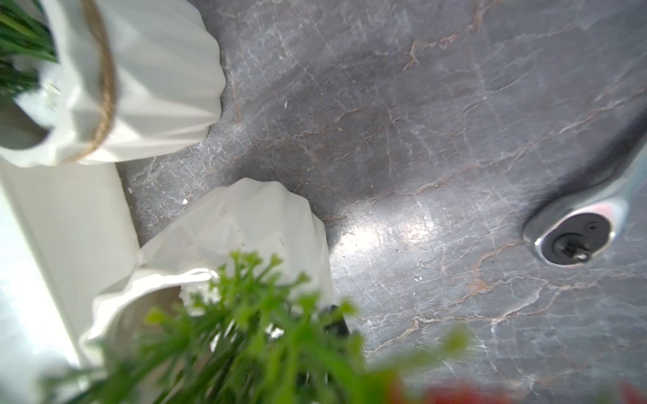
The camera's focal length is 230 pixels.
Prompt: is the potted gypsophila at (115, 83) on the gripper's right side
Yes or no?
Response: No.

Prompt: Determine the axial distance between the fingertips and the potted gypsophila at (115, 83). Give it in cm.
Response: I'd say 3.2 centimeters.

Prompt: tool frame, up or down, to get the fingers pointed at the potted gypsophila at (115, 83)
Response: Shift up.

